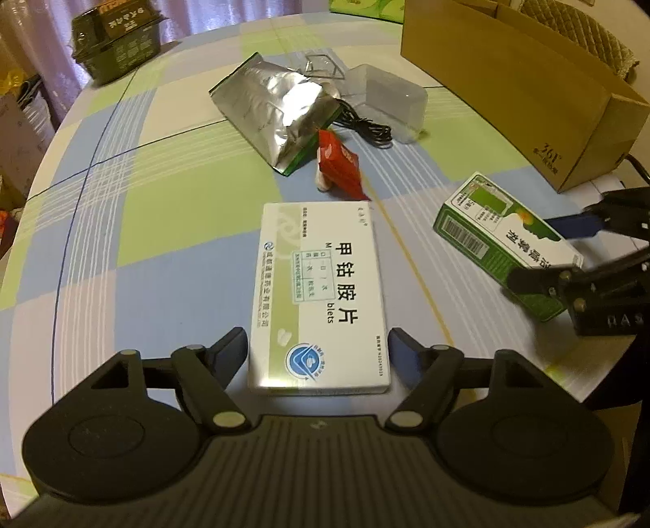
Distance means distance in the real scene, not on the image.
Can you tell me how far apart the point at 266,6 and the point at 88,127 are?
50.48 inches

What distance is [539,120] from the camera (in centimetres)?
22.6

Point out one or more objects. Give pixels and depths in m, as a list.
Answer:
- silver foil pouch [276,109]: 0.242 m
- white tablet box [320,300]: 0.154 m

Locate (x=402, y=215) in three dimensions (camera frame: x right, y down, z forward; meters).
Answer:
(0.065, -0.035, 0.227)

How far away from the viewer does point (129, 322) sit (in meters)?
0.183

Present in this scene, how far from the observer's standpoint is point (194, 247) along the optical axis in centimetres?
21.5

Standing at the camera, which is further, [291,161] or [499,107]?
[499,107]

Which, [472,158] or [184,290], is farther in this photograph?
[472,158]

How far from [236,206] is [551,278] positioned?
0.230m

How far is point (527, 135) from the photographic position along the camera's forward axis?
25.3 centimetres

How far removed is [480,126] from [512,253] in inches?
8.40

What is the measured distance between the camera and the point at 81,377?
0.158m

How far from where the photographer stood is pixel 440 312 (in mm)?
185

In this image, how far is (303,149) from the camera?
24.9 cm

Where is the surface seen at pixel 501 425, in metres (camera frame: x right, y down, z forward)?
(0.041, 0.037, 0.051)

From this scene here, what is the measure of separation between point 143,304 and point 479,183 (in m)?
0.264

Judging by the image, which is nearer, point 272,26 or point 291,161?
point 291,161

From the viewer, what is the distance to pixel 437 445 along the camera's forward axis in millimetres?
50
